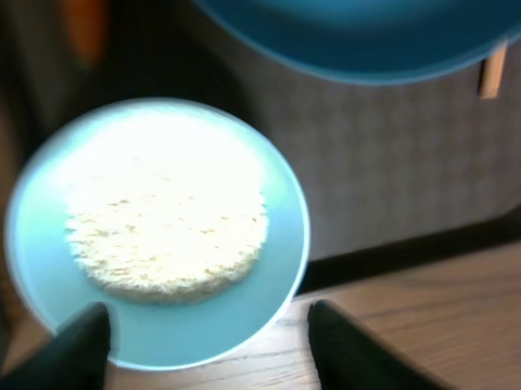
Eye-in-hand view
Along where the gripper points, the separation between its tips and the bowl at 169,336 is 5 cm.
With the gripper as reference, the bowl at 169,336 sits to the left.
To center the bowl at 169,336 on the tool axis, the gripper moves 2 cm to the left and 6 cm down.
